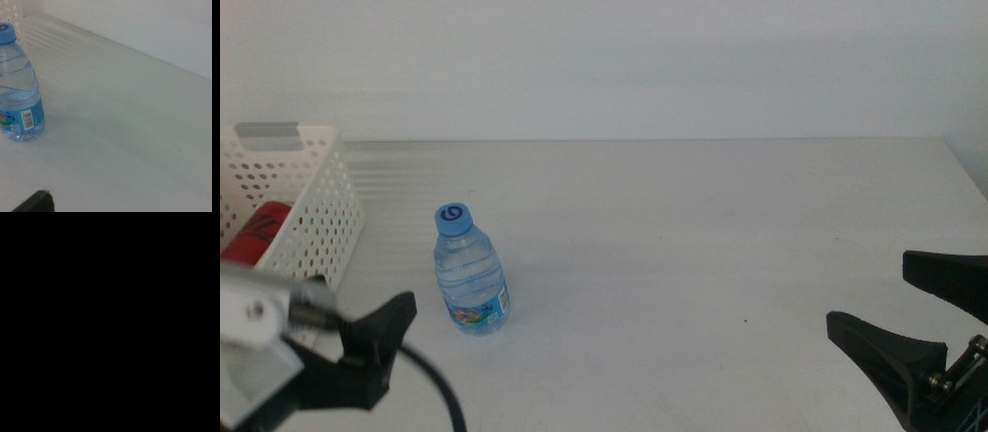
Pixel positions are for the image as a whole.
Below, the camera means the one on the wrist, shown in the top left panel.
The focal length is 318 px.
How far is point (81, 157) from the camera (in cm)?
45.4
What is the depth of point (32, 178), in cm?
42.3
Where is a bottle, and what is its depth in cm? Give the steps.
Position in the image: (15, 84)
Edges: (1, 22), (24, 140)
Size in pixels = √((24 − 1)² + (140 − 22)²) = 120 px
True size ≈ 16.6 cm
Depth = focal length × true size / size in pixels = 318 × 16.6 / 120 = 44.0 cm
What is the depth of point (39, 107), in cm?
45.1
